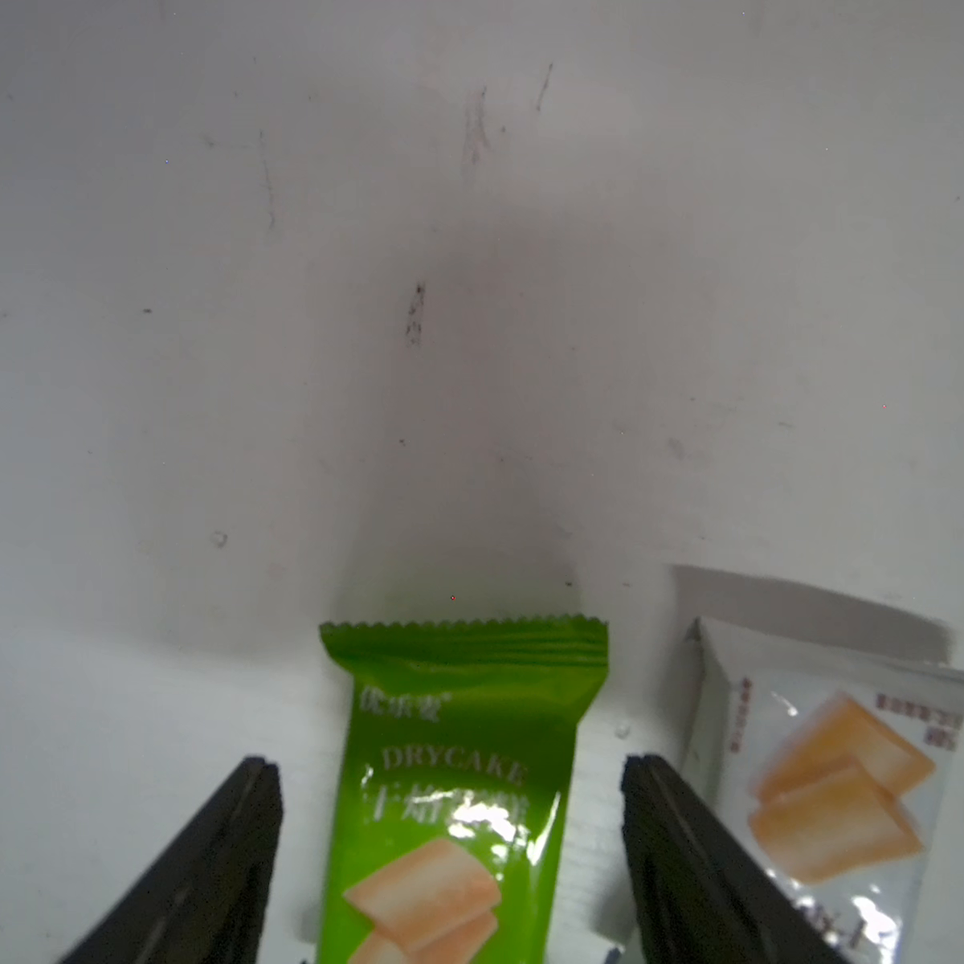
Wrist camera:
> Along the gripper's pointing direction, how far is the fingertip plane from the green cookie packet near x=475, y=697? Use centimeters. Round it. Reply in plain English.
1 centimeter or so.
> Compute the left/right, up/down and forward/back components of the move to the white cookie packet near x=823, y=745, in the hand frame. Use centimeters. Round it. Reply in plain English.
7 centimeters to the right, 0 centimeters up and 0 centimeters forward in the gripper frame.
